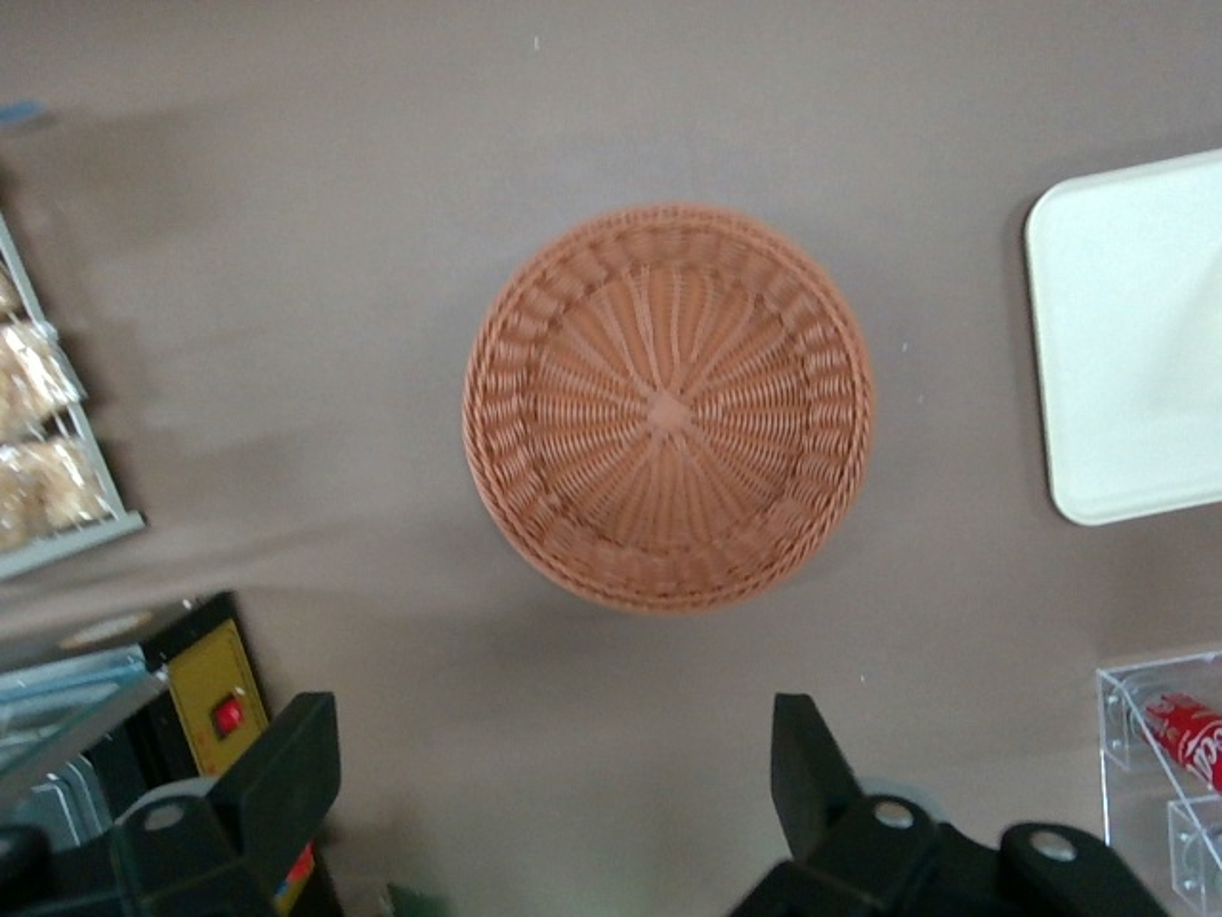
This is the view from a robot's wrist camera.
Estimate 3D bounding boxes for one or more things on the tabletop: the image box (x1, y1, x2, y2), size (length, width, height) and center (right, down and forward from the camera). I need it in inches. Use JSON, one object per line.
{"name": "round wicker basket", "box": [464, 204, 873, 613], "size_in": [11.1, 11.1, 2.2], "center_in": [1.6, -1.3, 21.8]}

